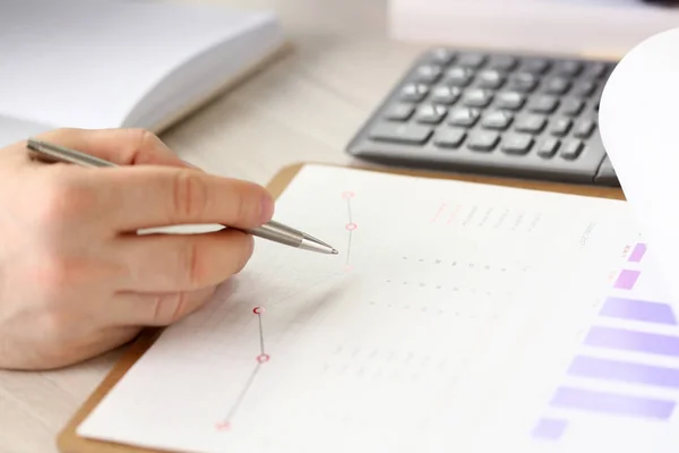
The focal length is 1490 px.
1. Determine the length of the silver pen.
~5.7 in
2. How far from the camera would you say the silver pen is?
~25.8 in
